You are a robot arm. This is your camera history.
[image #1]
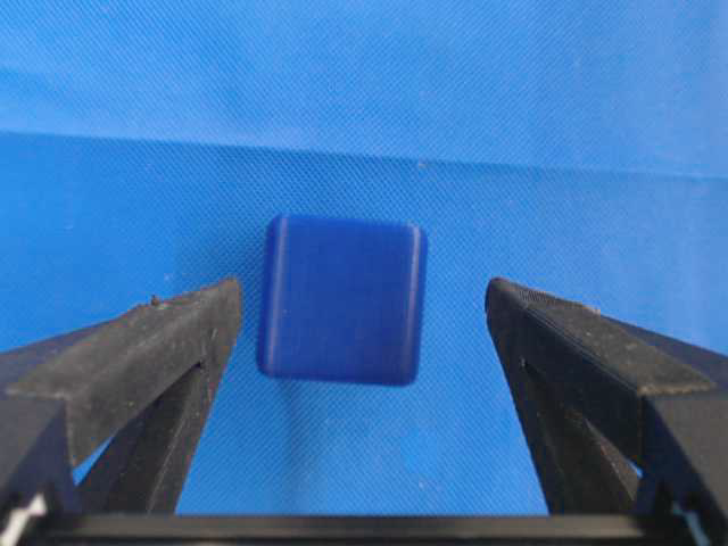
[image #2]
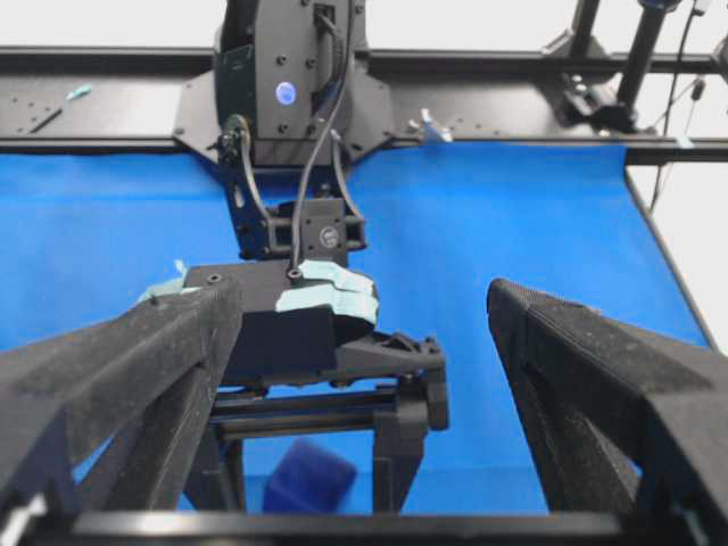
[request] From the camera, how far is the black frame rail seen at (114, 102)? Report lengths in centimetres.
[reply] 71.3
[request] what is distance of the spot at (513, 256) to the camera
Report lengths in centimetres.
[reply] 58.5
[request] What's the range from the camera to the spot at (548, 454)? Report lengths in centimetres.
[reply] 12.9
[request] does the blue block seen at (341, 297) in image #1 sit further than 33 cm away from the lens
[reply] No
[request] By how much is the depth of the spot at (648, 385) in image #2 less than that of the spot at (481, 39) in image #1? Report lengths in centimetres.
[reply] 13.6
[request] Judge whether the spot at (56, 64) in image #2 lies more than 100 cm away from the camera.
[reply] No
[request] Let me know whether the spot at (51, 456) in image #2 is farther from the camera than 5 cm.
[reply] Yes
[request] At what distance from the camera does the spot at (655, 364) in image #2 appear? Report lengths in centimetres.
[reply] 10.2
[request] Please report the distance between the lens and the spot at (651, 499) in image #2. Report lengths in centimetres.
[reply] 8.8
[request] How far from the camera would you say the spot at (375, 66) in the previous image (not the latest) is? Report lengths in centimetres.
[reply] 22.7
